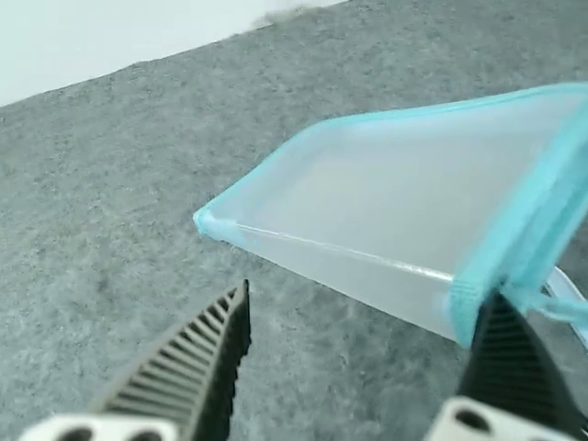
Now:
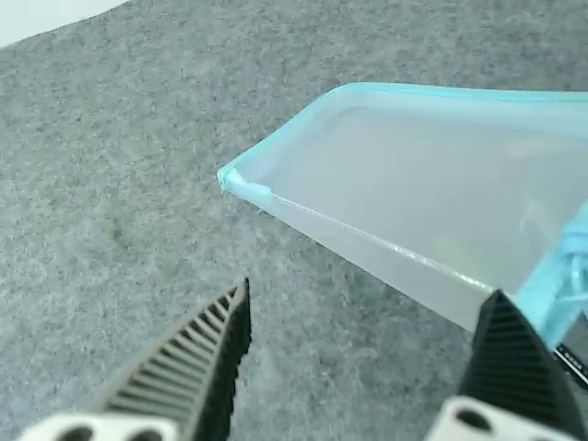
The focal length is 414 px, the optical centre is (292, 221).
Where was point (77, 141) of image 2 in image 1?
[73, 192]
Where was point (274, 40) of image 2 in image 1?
[272, 99]
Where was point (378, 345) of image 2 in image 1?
[382, 418]
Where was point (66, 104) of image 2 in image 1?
[66, 155]
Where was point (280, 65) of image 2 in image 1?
[278, 122]
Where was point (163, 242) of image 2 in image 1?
[151, 295]
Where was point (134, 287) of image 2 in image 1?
[116, 343]
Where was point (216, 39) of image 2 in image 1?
[215, 97]
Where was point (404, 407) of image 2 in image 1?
out of view
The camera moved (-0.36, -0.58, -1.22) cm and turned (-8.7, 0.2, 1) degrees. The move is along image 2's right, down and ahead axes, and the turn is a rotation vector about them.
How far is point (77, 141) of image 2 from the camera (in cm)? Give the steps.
Same point in image 1: (73, 192)
Lens distortion: small
Corrected for the turn = (73, 192) rotated by (8.7, -0.2, -1) degrees = (65, 132)
Parallax in x = 65 − 77 = -12 px
Pixels from centre = 65 − 292 = -227 px
Depth = (focal length × move right − pixels from centre × move ahead) / parallax = (414 × (-0.36) − (-227) × (-1.22)) / (-12) = (-149.04 − 276.94) / (-12) = -425.98 / (-12) = 35.5 cm
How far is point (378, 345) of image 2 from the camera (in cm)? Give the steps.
Same point in image 1: (382, 418)
Lens distortion: small
Corrected for the turn = (382, 418) rotated by (8.7, -0.2, -1) degrees = (378, 344)
Parallax in y = 344 − 345 = -1 px, too small to triangulate
Depth ≈ 24.9 cm
